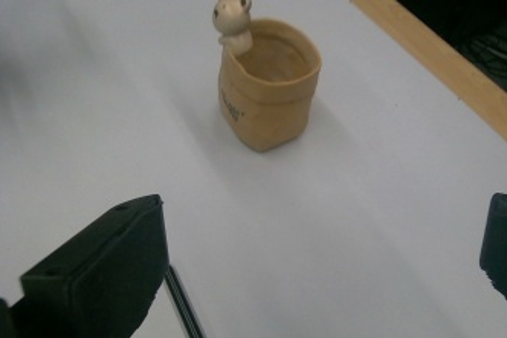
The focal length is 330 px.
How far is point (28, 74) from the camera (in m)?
0.296
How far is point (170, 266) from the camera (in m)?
0.227
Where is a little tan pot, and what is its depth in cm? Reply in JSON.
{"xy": [268, 117], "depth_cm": 25.5}
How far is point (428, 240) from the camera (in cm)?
27.0
